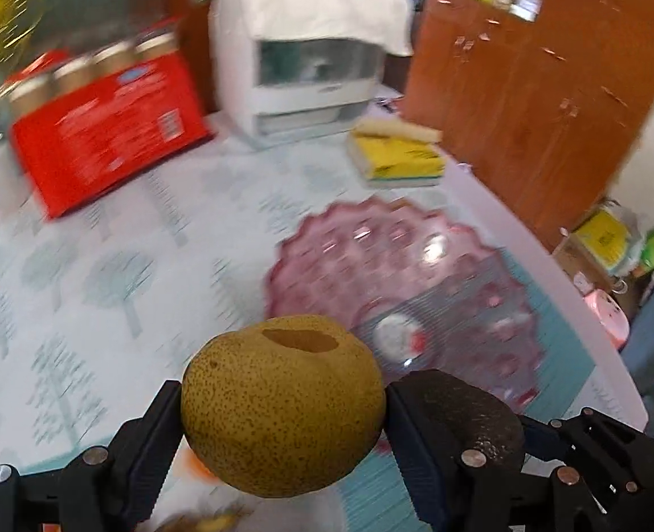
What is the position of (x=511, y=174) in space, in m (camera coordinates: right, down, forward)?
(1.031, -0.516, 1.710)

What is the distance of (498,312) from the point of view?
1.133ft

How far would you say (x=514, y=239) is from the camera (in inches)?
19.81

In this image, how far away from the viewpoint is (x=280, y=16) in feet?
1.18

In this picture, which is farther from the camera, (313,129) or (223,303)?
(313,129)

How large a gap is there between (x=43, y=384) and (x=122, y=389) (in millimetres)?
93

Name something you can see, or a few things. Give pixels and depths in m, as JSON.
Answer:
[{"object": "speckled yellow-brown pear", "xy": [282, 403], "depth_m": 0.084}, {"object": "bench", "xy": [66, 276], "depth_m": 0.328}]

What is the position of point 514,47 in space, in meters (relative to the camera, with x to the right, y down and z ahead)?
(0.993, -1.121, 1.345)

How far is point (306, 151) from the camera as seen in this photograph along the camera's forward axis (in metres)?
0.55

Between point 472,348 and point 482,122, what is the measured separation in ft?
5.98

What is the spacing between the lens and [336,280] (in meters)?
0.36

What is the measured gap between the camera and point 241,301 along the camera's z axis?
1.151 feet

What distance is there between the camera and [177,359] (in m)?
0.30

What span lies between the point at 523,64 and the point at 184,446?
198.0cm

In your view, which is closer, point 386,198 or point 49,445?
point 49,445

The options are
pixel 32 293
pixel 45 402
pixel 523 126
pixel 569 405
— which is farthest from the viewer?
pixel 523 126

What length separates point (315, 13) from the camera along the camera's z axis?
0.38 metres

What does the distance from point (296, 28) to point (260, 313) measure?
0.36 meters
